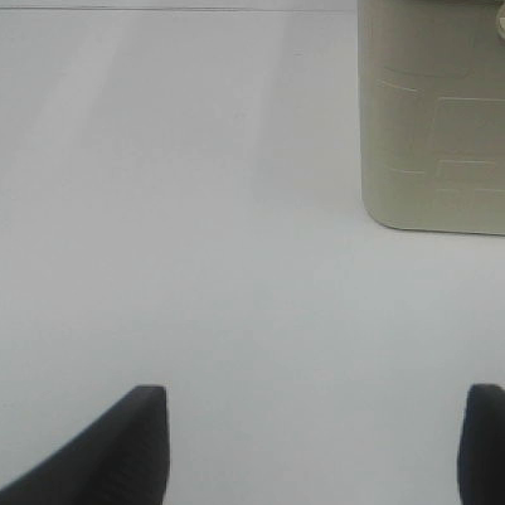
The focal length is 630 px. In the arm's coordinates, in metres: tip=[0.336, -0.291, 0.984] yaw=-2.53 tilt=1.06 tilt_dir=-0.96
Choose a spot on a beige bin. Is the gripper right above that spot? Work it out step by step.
Beige bin: pixel (501, 140)
Spot straight below the gripper: below the image
Gap right in the image ≈ 0.122 m
Gap up in the image ≈ 0.256 m
Image right, in the arm's axes = (cos(yaw), sin(yaw)) = (cos(-2.53), sin(-2.53)) = (-0.819, -0.574)
Image up, in the arm's axes = (-sin(yaw), cos(yaw)) = (0.574, -0.819)
Move = gap right × image right + gap up × image up = 0.122 × (-0.819, -0.574) + 0.256 × (0.574, -0.819) = (0.047, -0.280) m
Target = tip + move = (0.336, -0.291) + (0.047, -0.280) = (0.383, -0.571) m
Distance to move = √(0.047² + (-0.280)²) = 0.284 m
Lined up (within 0.02 m)? 0.284 ≥ 0.02, so no
